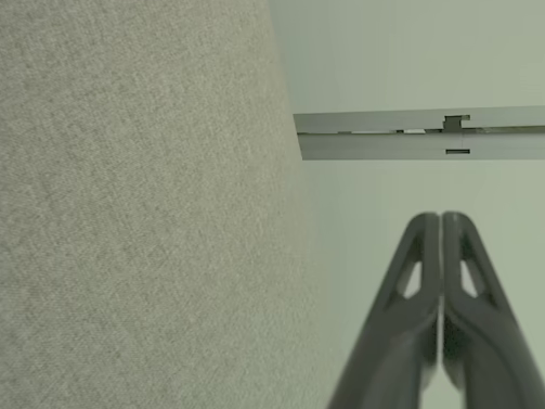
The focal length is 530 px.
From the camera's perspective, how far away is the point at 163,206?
10.58 inches

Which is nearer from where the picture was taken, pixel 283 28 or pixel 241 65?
pixel 241 65

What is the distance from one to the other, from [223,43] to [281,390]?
0.236 m

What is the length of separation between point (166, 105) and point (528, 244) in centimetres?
66.1

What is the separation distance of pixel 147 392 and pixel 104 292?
5.4 centimetres

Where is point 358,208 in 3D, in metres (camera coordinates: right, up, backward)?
(0.133, -0.005, -0.814)

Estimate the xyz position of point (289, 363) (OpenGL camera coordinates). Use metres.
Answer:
(0.014, -0.118, -0.405)

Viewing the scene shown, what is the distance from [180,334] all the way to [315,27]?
512 mm

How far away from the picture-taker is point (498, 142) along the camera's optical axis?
68.8 cm

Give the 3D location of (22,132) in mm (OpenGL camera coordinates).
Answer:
(-79, 24, -200)

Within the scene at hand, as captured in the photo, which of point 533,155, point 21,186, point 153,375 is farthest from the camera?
point 533,155

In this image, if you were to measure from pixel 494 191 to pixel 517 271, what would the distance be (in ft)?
0.512

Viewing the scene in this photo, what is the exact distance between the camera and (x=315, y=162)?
2.612 ft

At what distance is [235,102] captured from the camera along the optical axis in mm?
339

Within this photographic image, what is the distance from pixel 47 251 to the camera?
209 millimetres

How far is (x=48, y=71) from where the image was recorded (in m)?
0.209

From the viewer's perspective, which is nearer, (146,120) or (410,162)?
(146,120)

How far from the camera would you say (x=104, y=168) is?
234 mm

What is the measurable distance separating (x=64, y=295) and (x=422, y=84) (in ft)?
1.861

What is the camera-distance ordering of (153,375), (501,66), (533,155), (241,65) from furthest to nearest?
(533,155)
(501,66)
(241,65)
(153,375)

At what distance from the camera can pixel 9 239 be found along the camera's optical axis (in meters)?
0.196

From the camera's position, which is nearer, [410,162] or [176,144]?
[176,144]

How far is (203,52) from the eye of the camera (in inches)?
11.97
